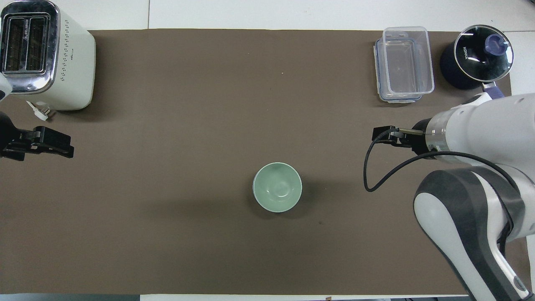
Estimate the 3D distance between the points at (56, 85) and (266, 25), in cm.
60.7
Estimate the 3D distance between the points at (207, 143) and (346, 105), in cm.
43.7
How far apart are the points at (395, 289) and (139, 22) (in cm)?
111.3
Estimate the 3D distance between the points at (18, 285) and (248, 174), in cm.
72.0
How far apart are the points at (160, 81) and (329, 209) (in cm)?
64.3
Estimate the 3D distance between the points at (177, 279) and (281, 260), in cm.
29.9
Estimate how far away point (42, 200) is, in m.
0.844
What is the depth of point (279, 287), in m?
0.813
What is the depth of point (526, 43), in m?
0.893
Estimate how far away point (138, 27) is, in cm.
90.8
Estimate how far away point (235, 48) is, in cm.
89.0
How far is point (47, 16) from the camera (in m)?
0.724
